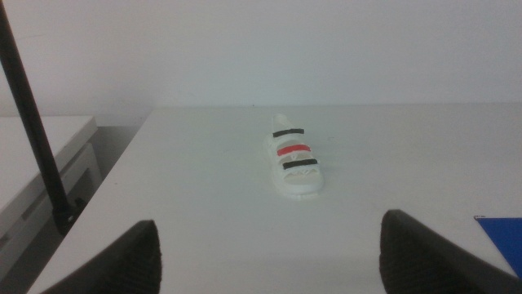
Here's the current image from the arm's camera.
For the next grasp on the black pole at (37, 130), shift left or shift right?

left

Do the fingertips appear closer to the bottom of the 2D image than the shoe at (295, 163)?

Yes.

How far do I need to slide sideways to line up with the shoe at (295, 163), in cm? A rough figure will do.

4 centimetres right, roughly.

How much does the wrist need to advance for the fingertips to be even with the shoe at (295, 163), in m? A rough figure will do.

0.29 metres more.

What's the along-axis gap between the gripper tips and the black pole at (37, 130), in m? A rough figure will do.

About 0.32 metres along the axis.

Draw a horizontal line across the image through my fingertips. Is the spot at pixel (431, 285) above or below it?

In the image, the spot at pixel (431, 285) is below the fingertips.

